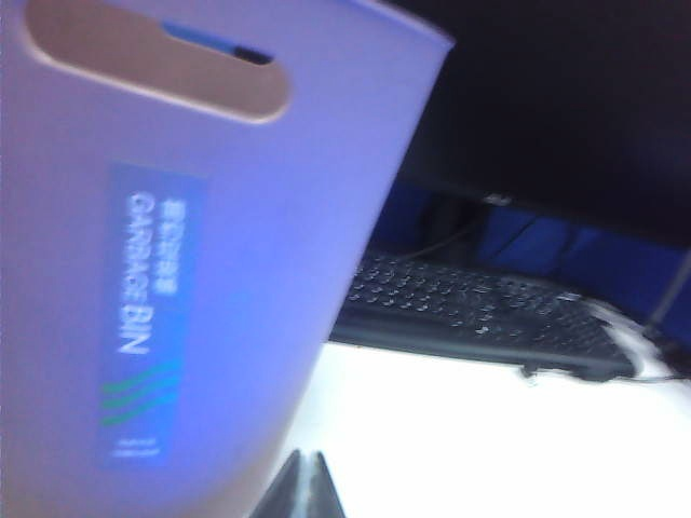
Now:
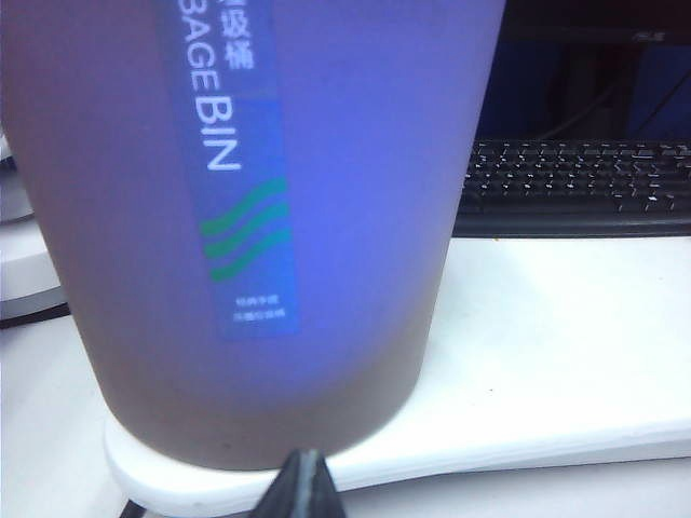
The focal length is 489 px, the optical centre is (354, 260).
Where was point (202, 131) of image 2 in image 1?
[121, 327]
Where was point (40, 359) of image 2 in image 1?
out of view
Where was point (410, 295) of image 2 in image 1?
[267, 433]
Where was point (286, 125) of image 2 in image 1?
[190, 332]
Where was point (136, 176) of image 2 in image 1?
[55, 344]
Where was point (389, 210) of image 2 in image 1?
[259, 382]
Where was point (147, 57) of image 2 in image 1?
[90, 274]
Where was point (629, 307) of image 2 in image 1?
[446, 430]
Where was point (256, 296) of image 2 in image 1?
[136, 439]
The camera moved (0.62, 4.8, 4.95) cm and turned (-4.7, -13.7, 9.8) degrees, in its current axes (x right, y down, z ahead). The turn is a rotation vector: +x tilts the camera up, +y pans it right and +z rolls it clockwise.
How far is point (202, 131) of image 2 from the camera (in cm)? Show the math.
Same point in image 1: (121, 327)
Lens distortion: small
Corrected for the turn = (121, 327) rotated by (4.7, 13.7, -9.8) degrees = (263, 309)
Shift in y = 309 - 131 = 178 px
Pixels from centre = 309 - 260 = 49 px
Depth = (focal length · move down - pixels from centre · move ahead) / shift = (489 · 4.8 - 49 · 4.95) / 178 = (2347.2 - 242.55) / 178 = 2104.65 / 178 = 11.8 cm
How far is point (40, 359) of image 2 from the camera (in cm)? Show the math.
Same point in image 1: out of view, so can't triangulate
Estimated depth ≈ 32.3 cm
